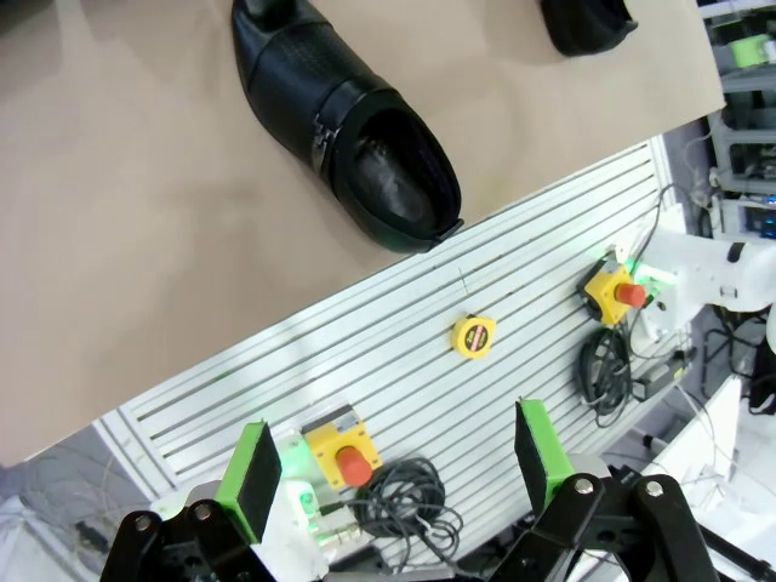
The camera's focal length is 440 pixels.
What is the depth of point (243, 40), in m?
0.297
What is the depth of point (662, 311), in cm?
71.4
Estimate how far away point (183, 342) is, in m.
0.353
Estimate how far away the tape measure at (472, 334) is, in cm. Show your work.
Actual span ≈ 6.1 cm
Opposite edges: (470, 359), (474, 317)
Apparent span = √((474 - 470)² + (359 - 317)²) = 42 px
Distance from the camera = focal length · actual span / apparent span = 440 · 6.1 / 42 = 63.9 cm
